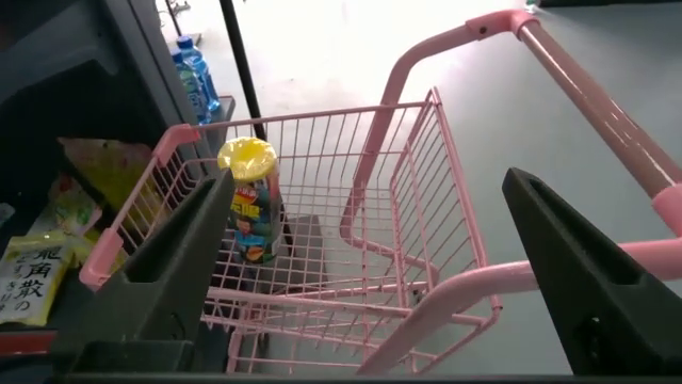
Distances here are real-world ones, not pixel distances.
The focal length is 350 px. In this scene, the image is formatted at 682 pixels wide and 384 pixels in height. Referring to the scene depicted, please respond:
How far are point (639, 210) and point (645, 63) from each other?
1.308 metres

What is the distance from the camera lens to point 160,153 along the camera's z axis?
1.803ft

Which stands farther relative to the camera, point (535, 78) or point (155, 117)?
point (535, 78)

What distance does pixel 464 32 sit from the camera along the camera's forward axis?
1.694ft

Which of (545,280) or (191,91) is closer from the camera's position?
(545,280)

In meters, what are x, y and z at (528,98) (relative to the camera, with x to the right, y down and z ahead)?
(1.030, -0.519, 1.906)

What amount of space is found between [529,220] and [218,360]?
3.111 feet

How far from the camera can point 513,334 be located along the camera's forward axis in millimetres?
1065

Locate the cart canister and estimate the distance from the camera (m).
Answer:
[254, 203], 0.446 m

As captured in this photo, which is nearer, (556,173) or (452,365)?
(452,365)

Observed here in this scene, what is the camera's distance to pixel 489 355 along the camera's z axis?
103.3cm

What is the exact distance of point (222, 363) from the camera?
876mm

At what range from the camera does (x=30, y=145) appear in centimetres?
63.4

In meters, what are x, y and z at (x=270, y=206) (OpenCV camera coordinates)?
(-0.092, 0.018, 0.456)

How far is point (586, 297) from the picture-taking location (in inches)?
3.15

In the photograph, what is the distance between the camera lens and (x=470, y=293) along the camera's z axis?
10.03 inches

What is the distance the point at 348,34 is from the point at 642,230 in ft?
6.874

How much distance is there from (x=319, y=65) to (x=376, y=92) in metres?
0.503
